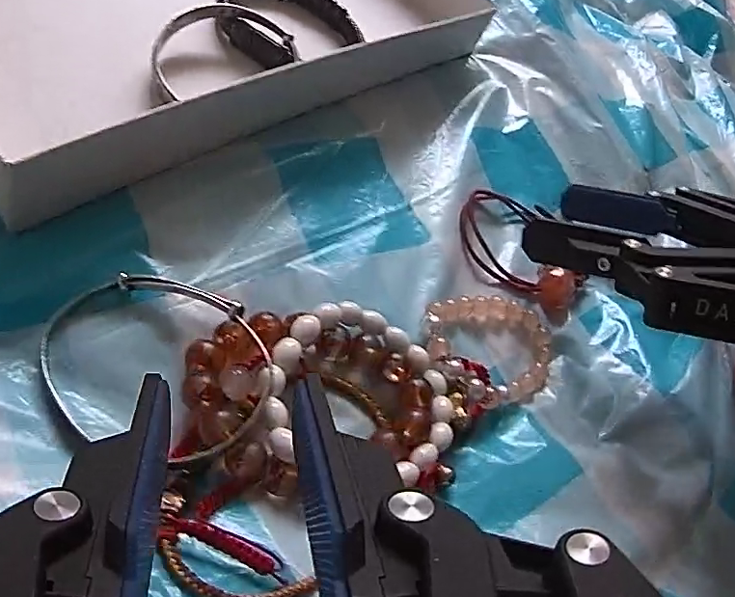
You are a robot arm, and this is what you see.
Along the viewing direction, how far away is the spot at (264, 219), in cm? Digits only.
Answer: 21.1
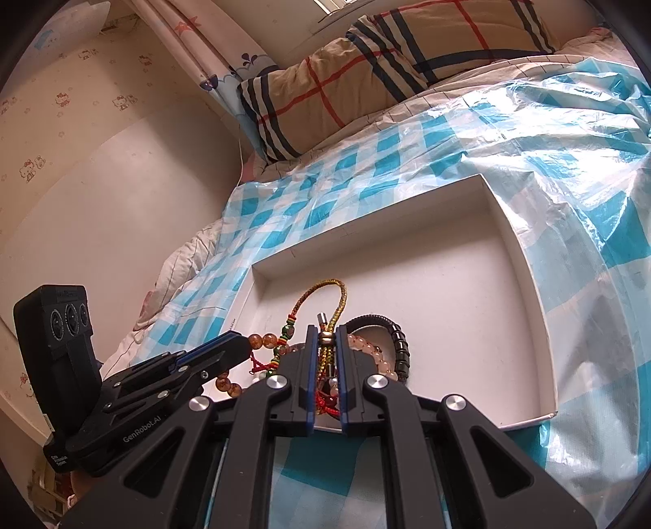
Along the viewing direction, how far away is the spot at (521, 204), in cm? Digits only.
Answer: 15.4
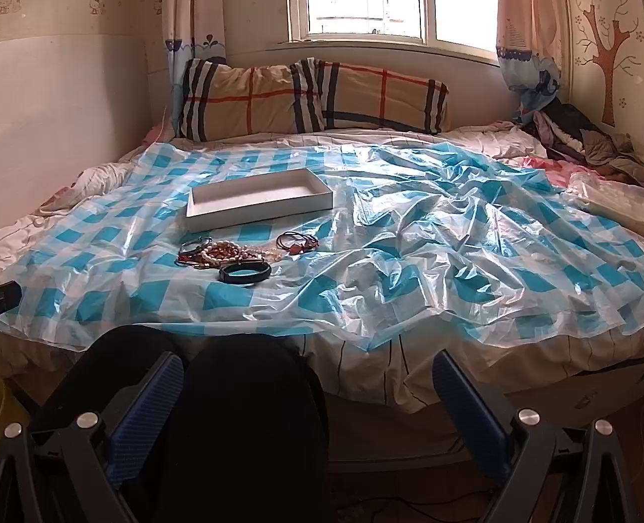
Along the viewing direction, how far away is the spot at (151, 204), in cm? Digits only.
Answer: 65.7
